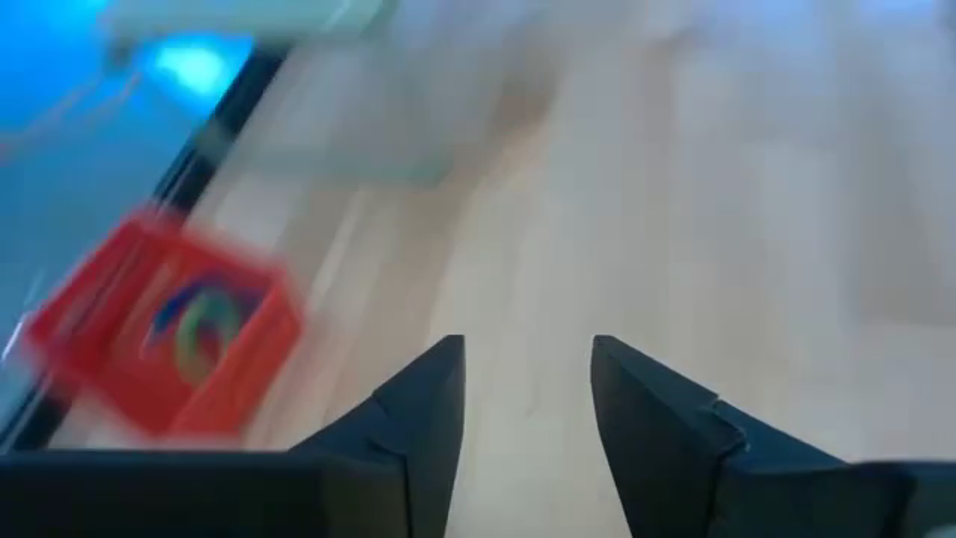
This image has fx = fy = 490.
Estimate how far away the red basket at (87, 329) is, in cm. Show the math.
Actual span ≈ 15.0 cm
Edge pixels: (67, 280), (272, 378)
Span in pixels = √((272 - 67)² + (378 - 280)²) = 227 px
Depth = focal length × actual span / span in pixels = 490 × 15.0 / 227 = 32.4 cm
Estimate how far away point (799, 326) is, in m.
0.26
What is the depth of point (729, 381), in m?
0.26
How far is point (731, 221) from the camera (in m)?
0.30
